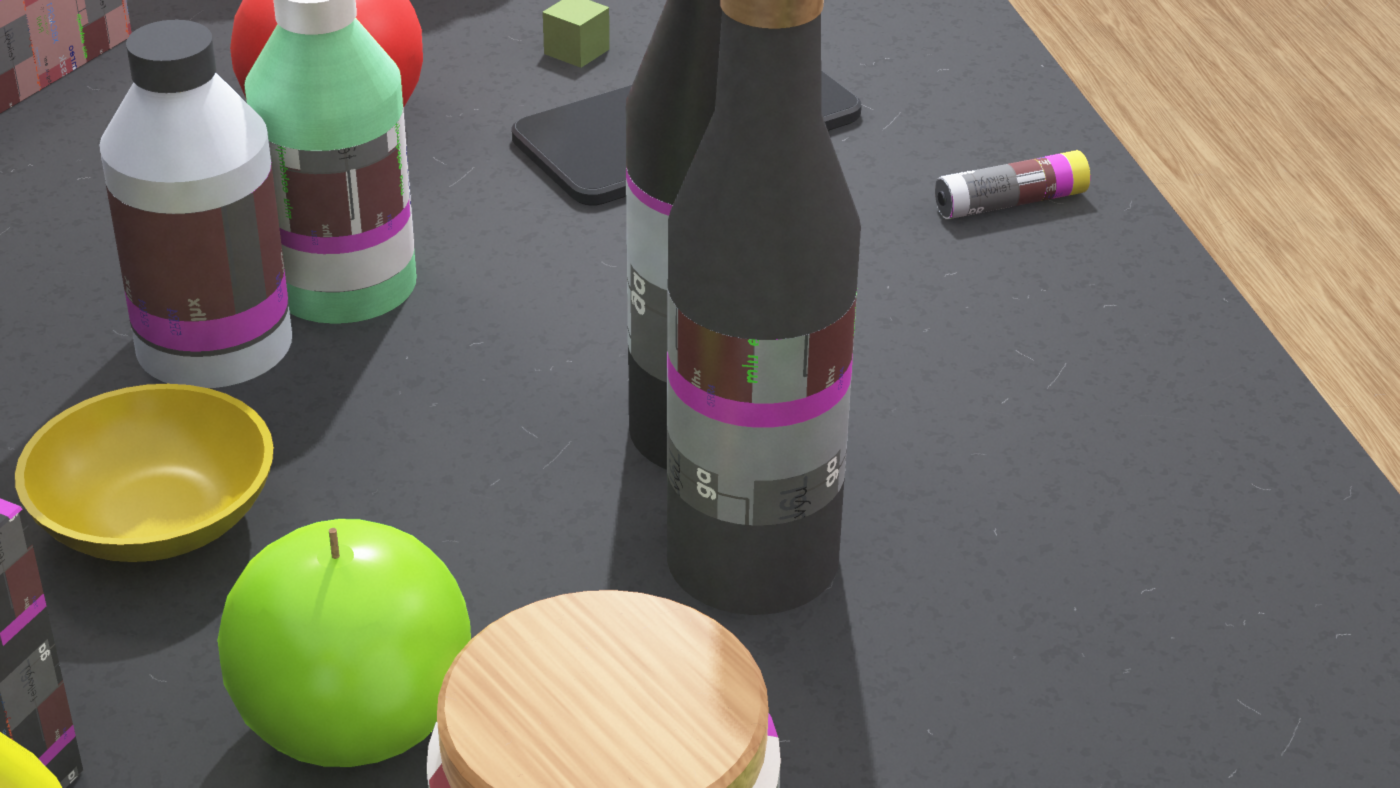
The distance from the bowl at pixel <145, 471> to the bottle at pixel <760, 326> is 0.25 metres.
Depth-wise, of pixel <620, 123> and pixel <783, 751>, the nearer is pixel <783, 751>.
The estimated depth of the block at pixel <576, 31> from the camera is 1.04 metres.
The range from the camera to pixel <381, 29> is 0.96 metres.
